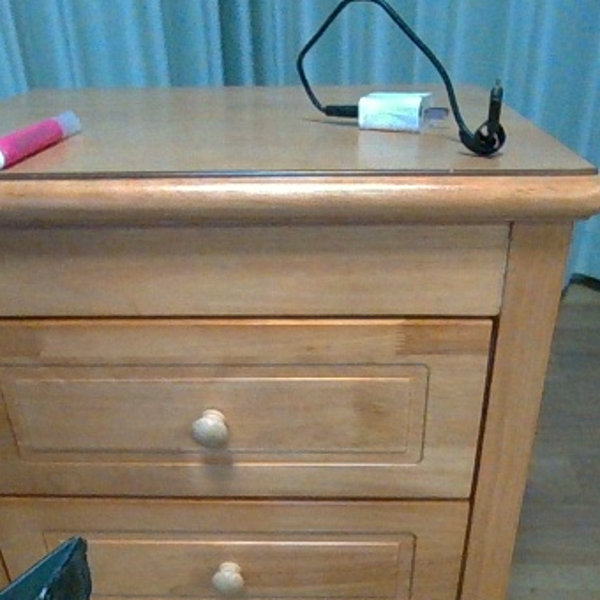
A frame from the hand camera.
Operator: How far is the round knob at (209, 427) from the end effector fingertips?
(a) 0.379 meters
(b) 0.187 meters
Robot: a
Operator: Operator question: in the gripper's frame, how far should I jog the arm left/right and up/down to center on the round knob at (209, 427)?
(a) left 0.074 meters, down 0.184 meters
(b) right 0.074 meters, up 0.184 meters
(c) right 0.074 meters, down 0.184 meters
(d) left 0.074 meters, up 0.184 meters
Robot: a
